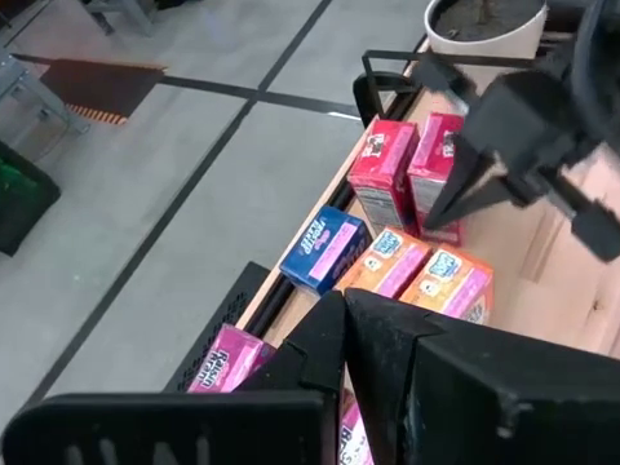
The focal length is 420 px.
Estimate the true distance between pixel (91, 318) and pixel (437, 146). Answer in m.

Just about 1.783 metres.

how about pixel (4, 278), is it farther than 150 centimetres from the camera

yes

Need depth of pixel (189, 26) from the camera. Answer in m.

It's about 2.801 metres away.

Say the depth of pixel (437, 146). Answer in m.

Close to 0.370 metres.

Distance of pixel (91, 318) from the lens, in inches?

Close to 68.8 inches.

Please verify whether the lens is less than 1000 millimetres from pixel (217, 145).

no

